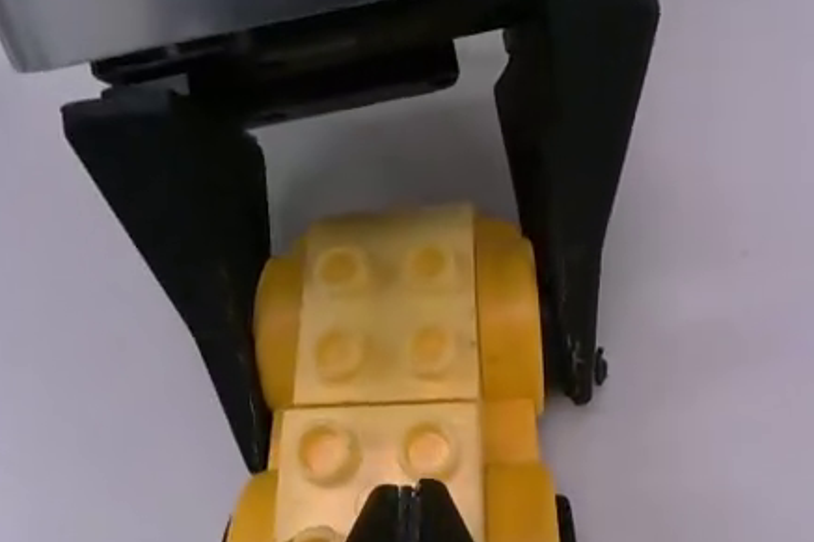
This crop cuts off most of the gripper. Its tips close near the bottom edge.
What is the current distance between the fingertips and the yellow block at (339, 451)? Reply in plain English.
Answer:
Straight-line range from the fingertips to the yellow block at (339, 451): 2.5 cm.
